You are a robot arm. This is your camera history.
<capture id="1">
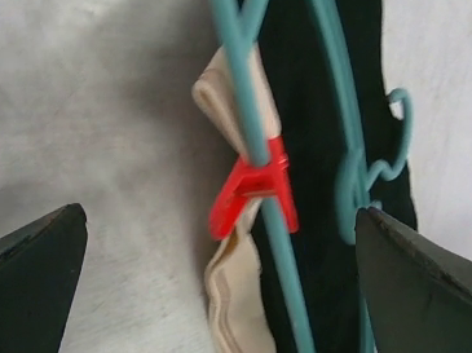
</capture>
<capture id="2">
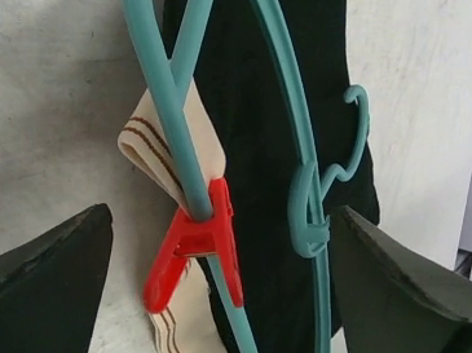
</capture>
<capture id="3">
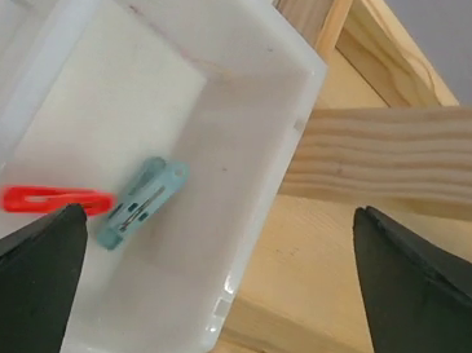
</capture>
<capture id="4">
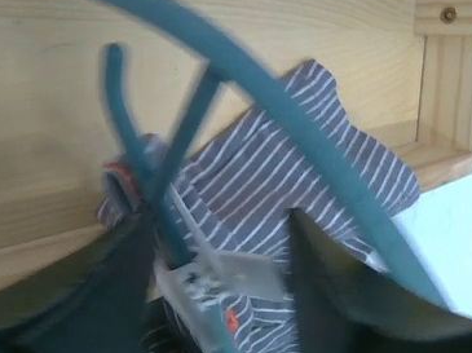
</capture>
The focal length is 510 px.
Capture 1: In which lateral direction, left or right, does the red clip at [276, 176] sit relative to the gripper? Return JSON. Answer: {"value": "right"}
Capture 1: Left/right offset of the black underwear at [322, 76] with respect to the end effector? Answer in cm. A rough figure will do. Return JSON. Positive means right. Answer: {"right_cm": 5}
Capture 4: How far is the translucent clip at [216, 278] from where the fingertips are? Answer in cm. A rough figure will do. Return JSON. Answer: {"value_cm": 2}
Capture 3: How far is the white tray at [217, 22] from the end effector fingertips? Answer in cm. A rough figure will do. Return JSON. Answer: {"value_cm": 11}
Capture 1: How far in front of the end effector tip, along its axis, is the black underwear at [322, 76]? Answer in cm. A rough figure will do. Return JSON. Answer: {"value_cm": 13}
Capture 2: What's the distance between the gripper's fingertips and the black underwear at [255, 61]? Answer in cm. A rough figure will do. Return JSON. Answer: {"value_cm": 12}
